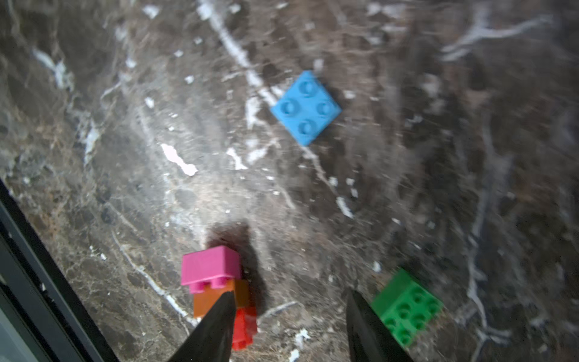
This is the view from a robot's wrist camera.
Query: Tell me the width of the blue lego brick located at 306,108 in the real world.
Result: ~1.3 inches
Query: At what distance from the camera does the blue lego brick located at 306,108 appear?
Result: ~5.2 inches
